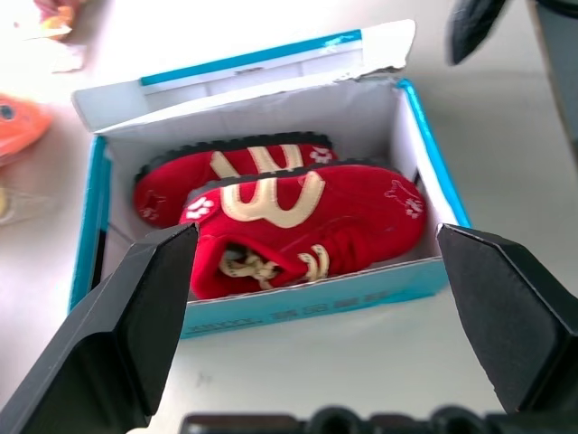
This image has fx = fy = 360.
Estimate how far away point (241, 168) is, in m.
0.23
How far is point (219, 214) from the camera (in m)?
0.19
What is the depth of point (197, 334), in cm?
23.2
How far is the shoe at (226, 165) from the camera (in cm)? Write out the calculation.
True size ≈ 12.3 cm
Edge pixels: (134, 203), (307, 133)
Size in pixels = sqrt((307 - 134)^2 + (203 - 133)^2) = 187 px
Distance from the camera = focal length * true size / size in pixels = 360 * 12.3 / 187 = 23.7 cm
